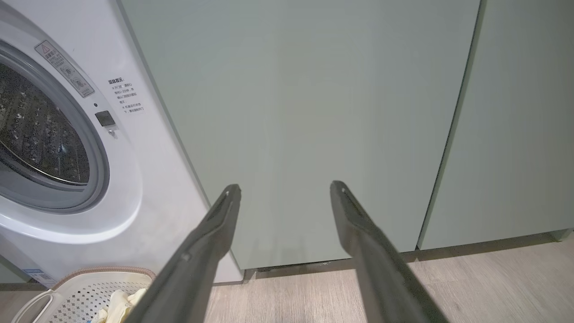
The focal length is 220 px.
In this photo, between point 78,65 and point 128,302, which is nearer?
point 78,65

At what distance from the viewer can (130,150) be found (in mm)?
359

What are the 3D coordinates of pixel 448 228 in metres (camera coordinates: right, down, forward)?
(0.355, 0.144, 0.470)

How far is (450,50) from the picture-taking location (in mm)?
273

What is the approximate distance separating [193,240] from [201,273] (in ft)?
0.040

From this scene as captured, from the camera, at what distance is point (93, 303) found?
0.537 m

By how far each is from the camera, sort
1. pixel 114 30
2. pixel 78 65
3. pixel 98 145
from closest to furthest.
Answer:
pixel 114 30 → pixel 78 65 → pixel 98 145

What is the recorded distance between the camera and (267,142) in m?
0.340

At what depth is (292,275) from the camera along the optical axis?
590 mm

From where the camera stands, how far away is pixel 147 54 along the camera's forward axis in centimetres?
26.6

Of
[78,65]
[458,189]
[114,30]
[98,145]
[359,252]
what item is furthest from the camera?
[458,189]

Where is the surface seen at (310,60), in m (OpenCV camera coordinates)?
(0.032, -0.129, 0.276)

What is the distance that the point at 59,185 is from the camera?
0.419 m

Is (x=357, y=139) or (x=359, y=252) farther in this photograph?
(x=357, y=139)

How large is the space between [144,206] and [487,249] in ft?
2.767

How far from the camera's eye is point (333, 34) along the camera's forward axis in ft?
0.855

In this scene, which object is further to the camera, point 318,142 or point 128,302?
point 128,302

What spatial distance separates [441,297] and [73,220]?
0.846m

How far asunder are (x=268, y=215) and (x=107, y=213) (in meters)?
0.336

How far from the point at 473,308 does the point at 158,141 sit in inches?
28.35

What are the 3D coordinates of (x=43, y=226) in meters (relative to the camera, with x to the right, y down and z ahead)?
(-0.543, 0.144, 0.460)

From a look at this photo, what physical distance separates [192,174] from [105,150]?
0.152 metres

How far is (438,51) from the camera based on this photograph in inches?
10.76
